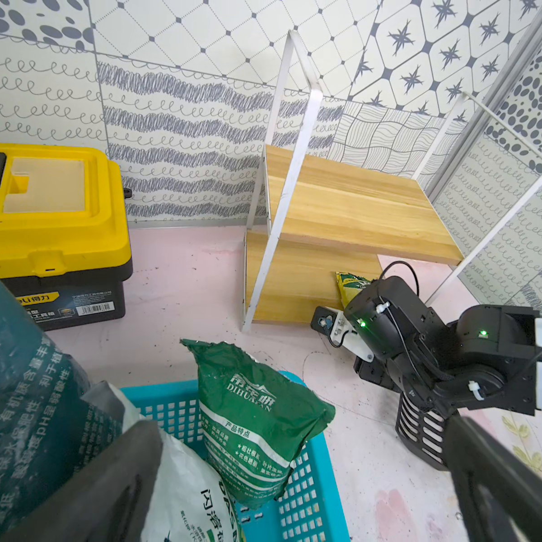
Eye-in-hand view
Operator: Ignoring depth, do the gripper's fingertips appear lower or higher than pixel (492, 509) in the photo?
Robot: higher
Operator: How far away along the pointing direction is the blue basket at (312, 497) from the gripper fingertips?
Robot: 0.112 m
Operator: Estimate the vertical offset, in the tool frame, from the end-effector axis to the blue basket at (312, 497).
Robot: down 0.248 m
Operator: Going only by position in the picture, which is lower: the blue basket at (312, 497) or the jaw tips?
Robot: the blue basket at (312, 497)
